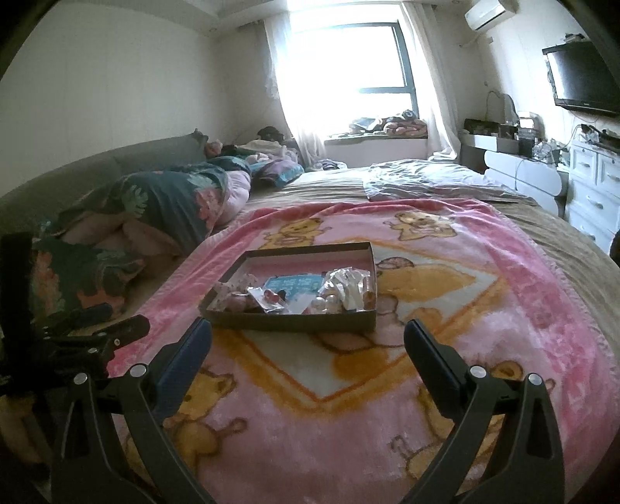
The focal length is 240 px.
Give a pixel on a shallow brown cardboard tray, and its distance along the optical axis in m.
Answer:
(291, 321), 0.341 m

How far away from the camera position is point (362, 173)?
4.840 ft

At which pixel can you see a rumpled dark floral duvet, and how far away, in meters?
(163,202), 0.581 meters

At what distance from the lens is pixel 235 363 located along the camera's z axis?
30.7 cm

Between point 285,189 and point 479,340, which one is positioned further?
point 285,189

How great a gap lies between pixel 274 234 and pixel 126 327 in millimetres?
609

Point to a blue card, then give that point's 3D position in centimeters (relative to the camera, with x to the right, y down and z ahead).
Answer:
(297, 285), at (-2.0, 6.0, 46.4)

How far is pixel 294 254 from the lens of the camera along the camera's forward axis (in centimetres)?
55.1

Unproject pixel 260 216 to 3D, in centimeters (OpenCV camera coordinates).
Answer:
(-17.4, -14.4, 87.2)

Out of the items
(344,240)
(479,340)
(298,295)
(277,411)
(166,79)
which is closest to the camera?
(277,411)

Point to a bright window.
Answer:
(349, 58)

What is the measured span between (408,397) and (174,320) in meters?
0.437

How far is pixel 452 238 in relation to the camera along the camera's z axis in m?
0.517

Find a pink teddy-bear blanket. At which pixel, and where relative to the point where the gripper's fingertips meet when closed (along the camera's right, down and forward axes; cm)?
(349, 407), offset (4.5, 13.2, 9.1)

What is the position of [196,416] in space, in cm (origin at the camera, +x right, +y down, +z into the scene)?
(-13.7, 20.0, 22.1)

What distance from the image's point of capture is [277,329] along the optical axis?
35.7 centimetres

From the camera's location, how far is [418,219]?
652 mm

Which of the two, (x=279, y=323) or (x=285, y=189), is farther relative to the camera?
(x=285, y=189)

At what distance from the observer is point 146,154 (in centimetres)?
138.9

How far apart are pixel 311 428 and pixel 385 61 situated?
387.4 centimetres

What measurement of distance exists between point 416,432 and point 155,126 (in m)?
2.422

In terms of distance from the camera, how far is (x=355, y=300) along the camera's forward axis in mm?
325

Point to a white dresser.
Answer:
[593,186]
